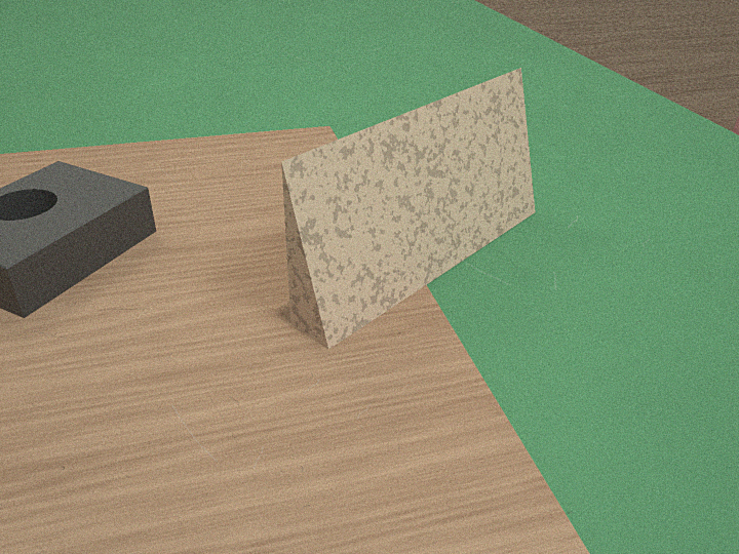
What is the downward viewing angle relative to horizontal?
35 degrees
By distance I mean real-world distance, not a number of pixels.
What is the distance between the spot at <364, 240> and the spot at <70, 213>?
12 cm
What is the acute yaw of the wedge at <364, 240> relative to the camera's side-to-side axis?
47 degrees
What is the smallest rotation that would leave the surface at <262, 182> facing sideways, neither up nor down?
90 degrees
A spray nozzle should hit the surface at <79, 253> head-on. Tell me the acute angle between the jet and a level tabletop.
0 degrees
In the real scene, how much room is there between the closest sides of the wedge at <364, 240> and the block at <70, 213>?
9 cm
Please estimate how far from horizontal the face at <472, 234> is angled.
73 degrees
